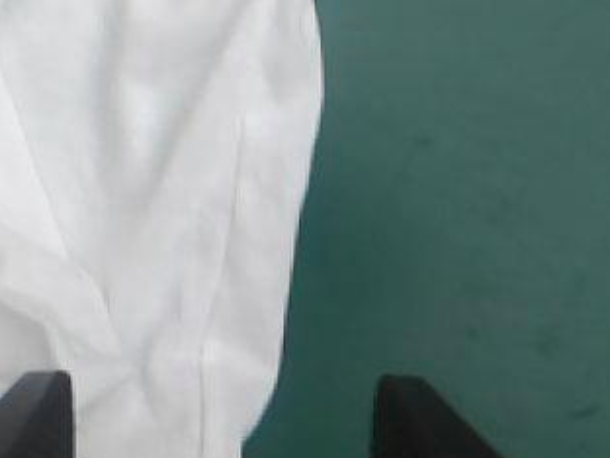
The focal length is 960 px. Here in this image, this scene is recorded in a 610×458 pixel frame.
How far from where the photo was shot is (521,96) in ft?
0.891

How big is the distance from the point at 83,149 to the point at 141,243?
30 mm

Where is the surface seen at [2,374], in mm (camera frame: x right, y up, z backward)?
(-82, -40, -259)

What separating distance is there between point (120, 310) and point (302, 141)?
0.067 meters

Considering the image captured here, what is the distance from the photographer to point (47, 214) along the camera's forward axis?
25.8 cm

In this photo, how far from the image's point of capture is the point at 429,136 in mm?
271

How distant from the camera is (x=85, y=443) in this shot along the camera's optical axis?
0.256 meters

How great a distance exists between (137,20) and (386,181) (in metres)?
0.081

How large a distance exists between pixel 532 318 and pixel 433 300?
1.08 inches

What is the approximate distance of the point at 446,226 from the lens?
0.895 feet

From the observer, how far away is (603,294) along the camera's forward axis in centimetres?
27.6

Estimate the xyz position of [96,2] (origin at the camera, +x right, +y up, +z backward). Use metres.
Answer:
(-0.056, 0.061, -0.256)

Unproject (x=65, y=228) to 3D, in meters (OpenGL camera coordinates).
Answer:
(-0.065, 0.000, -0.259)

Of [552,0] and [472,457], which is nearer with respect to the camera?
[472,457]

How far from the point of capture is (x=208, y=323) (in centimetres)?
26.3

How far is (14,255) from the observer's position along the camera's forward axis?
10.12 inches

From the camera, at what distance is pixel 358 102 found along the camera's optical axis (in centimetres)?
26.9

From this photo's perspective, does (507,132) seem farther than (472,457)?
Yes

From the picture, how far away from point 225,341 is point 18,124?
3.24 inches

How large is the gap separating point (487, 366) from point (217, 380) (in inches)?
2.96
